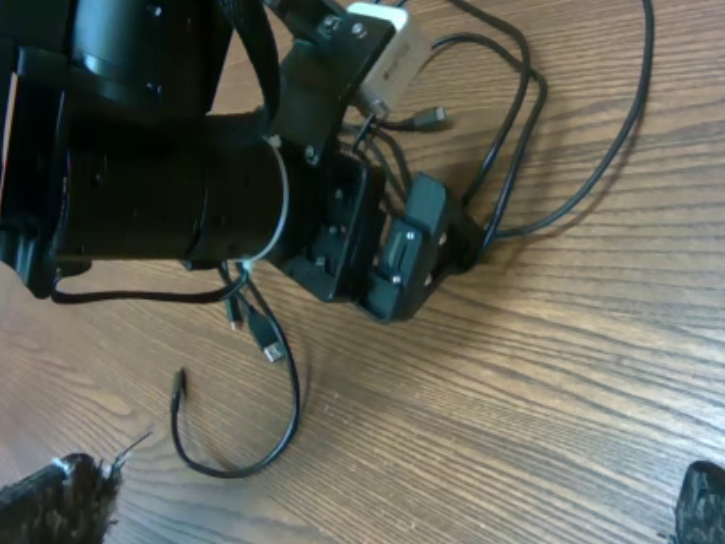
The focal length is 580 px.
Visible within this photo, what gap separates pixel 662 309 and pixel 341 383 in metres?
0.201

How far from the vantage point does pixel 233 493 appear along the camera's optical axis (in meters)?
0.410

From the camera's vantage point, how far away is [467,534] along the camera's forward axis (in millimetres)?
283

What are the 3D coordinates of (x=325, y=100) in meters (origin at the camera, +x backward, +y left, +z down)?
(-0.252, 0.016, -0.075)

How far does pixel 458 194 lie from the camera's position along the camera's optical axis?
1.184ft

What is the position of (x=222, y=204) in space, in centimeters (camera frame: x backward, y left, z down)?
(-22.9, 5.4, -2.6)

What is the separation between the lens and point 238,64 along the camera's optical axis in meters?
0.628

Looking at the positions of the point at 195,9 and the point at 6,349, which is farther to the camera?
the point at 6,349

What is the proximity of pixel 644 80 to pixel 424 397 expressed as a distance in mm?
211

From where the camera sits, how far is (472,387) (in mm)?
309

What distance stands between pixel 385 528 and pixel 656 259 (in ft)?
0.663

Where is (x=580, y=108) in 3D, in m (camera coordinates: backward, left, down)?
(-0.320, -0.125, -0.093)

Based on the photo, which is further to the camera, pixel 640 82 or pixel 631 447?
pixel 640 82

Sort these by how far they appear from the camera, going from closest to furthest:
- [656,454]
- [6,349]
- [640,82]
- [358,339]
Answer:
1. [656,454]
2. [640,82]
3. [358,339]
4. [6,349]

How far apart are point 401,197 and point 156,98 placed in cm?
21.9

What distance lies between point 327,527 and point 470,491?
0.102 meters

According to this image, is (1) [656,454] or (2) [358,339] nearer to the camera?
(1) [656,454]

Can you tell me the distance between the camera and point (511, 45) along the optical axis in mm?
373

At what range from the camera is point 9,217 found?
20.0cm

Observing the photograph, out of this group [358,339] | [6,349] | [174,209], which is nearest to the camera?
[174,209]

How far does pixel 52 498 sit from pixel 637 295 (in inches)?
10.01

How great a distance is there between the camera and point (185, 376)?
499mm

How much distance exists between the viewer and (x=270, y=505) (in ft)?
1.250
